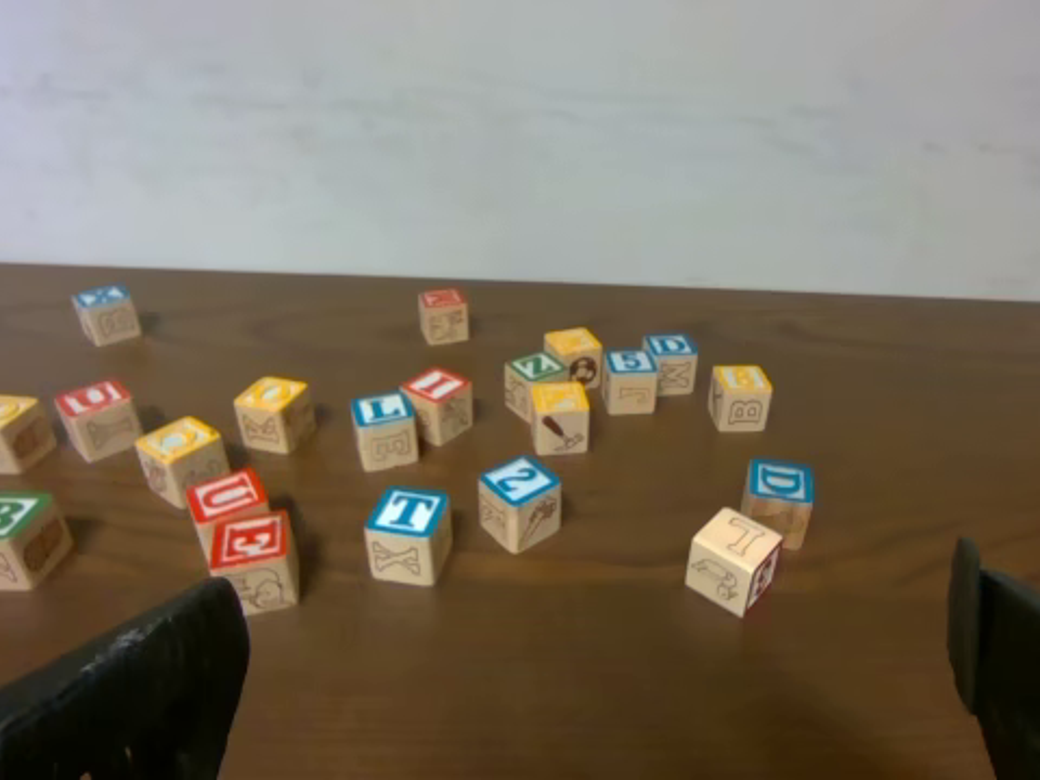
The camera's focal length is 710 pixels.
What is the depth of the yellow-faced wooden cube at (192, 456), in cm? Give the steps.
Actual size ≈ 4.0 cm
Edge pixels: (148, 479), (222, 442)
Apparent size = √((222 − 148)² + (479 − 442)²) = 83 px
Distance = focal length × actual size / apparent size = 710 × 4.0 / 83 = 34.2 cm
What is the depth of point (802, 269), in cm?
62.5
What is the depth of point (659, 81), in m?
0.545
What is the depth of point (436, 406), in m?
0.396
